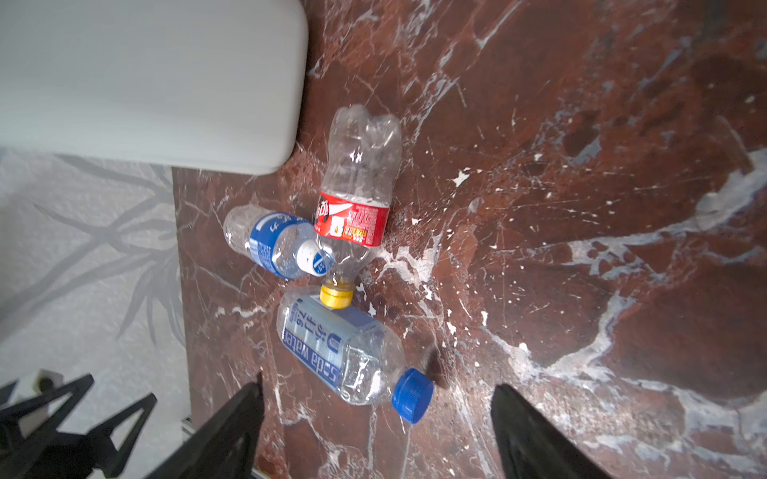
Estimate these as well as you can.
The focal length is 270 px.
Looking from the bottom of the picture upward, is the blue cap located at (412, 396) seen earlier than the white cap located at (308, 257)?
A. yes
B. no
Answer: A
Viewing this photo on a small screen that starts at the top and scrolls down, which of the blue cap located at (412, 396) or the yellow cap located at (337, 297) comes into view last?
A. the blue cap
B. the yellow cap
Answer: A
